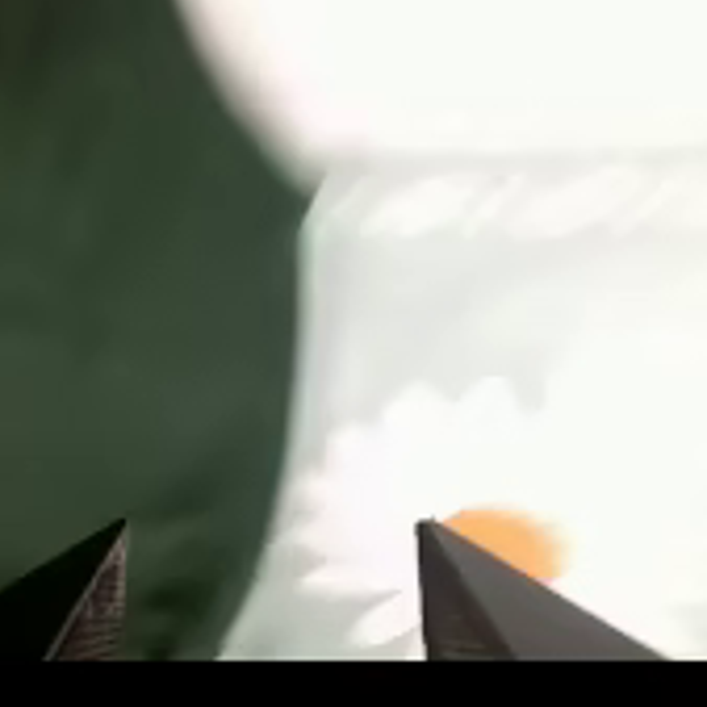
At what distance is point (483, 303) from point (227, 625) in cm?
16.0

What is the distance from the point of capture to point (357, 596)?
325mm

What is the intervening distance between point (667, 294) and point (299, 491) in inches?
4.84

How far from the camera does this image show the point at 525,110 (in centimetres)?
22.5

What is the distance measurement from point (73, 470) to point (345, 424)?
9.2cm

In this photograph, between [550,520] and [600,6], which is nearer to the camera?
[600,6]

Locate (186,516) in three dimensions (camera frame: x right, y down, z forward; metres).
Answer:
(-0.055, 0.054, 0.311)

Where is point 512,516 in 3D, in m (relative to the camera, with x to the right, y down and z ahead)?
(0.048, 0.050, 0.299)

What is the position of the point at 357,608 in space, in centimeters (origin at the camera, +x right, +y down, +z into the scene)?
(0.1, 8.7, 32.8)

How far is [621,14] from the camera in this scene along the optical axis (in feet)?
0.694

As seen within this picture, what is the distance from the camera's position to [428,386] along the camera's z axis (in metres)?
0.273

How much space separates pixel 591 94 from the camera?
22.2 cm

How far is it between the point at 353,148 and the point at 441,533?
97 millimetres

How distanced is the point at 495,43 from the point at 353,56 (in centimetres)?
3.1

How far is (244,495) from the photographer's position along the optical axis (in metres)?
0.304

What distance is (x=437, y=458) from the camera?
28.7cm

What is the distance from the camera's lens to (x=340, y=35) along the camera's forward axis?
0.217 m

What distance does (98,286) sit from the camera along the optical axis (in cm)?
26.2

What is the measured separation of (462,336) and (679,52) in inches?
3.41
